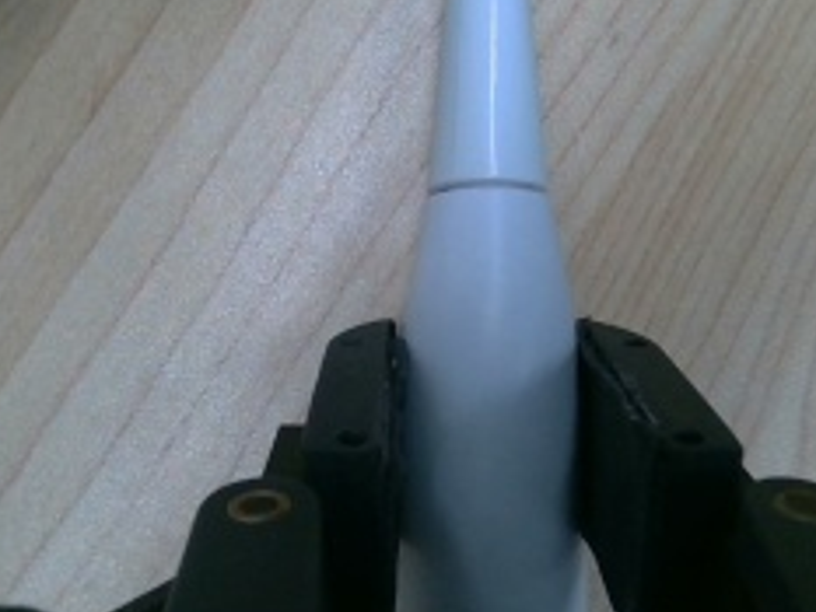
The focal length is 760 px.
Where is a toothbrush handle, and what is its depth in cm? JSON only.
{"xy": [488, 431], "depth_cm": 8.5}
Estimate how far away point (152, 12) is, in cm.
10.9
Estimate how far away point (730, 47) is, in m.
0.11
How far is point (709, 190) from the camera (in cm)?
11.2
